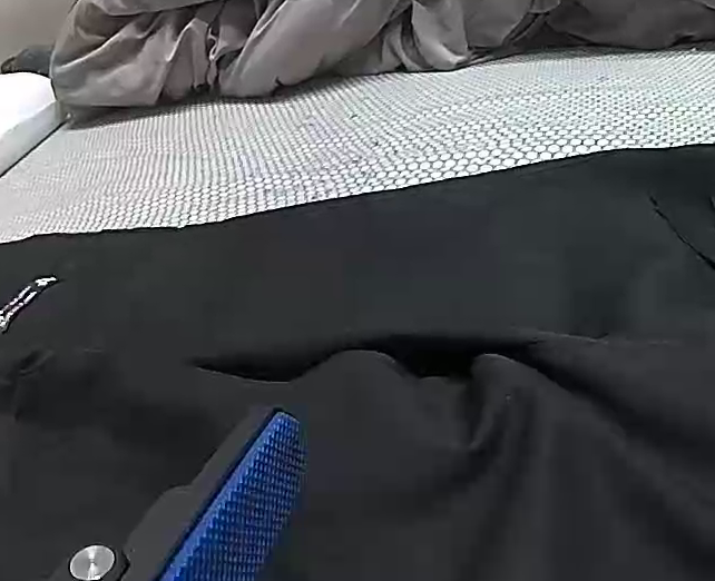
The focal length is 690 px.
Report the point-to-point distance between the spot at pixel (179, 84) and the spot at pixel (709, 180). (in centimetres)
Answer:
Roughly 62.2 cm.
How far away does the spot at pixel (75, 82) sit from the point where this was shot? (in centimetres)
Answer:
Roughly 80.2 cm.
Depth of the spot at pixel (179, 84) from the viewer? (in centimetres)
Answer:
Roughly 77.5 cm.
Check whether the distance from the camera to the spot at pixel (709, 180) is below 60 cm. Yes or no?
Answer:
Yes.
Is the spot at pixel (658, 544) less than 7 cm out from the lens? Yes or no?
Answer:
No.
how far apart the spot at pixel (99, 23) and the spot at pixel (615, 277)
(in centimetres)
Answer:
Roughly 69.9 cm.
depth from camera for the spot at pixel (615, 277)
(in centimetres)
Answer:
Roughly 30.9 cm.
